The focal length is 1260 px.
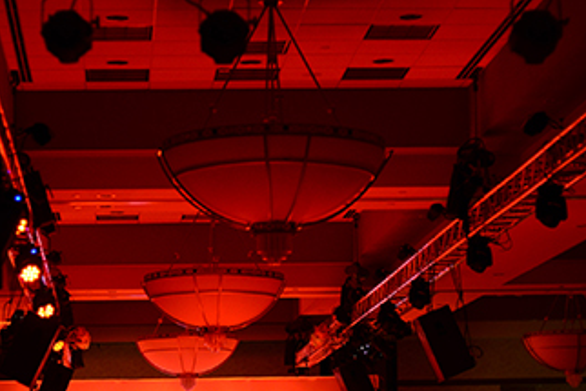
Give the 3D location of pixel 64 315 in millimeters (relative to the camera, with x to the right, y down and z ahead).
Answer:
(-2634, 1384, 14391)

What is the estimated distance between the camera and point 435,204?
33.7ft

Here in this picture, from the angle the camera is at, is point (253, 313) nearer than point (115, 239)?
Yes

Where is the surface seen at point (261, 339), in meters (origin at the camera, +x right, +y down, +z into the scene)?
(-0.58, 2.60, 22.61)

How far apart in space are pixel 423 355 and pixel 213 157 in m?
16.9

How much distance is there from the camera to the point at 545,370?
78.2 ft

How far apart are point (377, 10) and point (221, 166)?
1601 mm

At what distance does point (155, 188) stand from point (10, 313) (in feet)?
26.7

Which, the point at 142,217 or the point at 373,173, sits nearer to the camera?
the point at 373,173

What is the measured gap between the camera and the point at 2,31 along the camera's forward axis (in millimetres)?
7971

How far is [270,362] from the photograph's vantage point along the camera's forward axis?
22841 millimetres

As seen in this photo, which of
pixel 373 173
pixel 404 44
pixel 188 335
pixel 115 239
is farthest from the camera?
pixel 188 335

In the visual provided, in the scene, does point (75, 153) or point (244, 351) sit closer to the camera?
point (75, 153)

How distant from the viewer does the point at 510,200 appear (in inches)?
366

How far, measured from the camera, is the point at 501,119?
9055 millimetres

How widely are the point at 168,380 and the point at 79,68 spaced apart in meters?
12.6

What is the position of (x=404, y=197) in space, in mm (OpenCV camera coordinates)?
(941, 17, 10604)

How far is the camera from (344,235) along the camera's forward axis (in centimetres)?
1479

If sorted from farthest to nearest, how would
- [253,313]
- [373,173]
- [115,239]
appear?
1. [115,239]
2. [253,313]
3. [373,173]

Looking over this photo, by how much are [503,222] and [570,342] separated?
23.4 ft

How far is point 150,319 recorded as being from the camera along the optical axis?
65.3 ft

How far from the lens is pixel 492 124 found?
9.15 meters

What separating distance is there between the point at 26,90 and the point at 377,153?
332 cm
